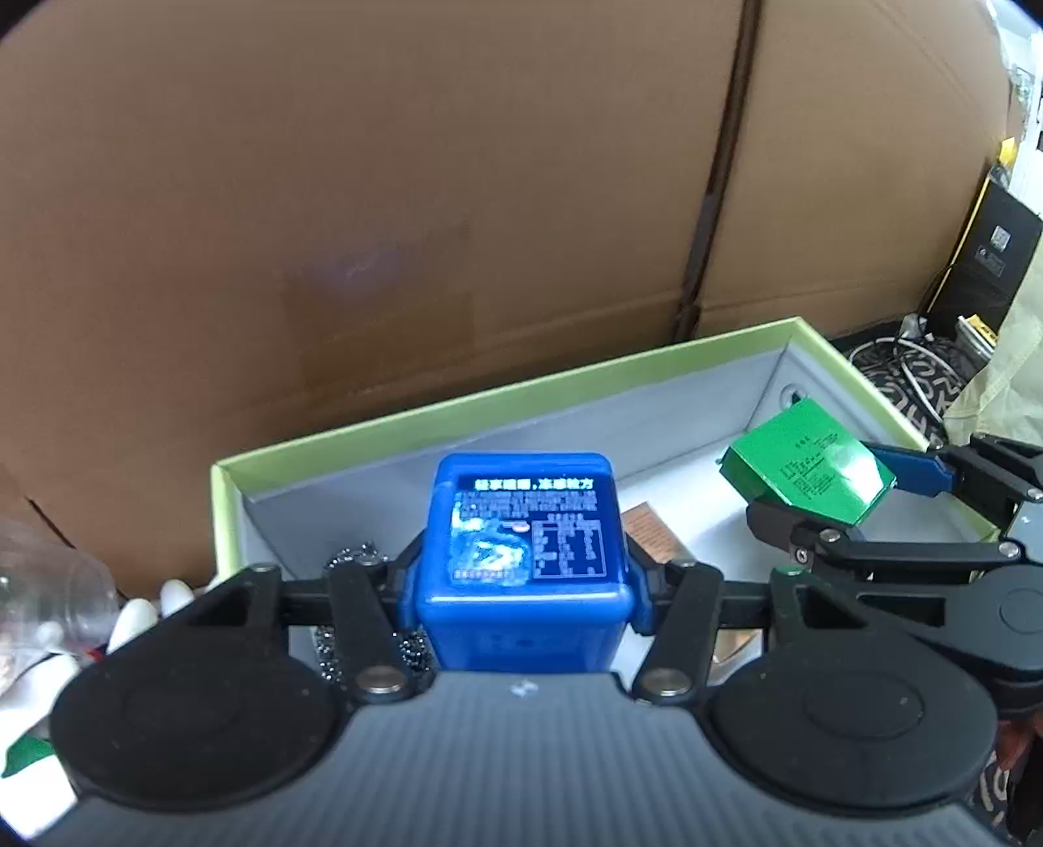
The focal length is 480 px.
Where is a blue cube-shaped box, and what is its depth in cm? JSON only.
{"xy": [523, 586], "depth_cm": 10.1}
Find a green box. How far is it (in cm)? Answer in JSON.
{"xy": [802, 460], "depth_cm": 17.2}
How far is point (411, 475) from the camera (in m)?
0.17
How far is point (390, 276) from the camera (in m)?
0.15
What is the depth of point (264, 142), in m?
0.10
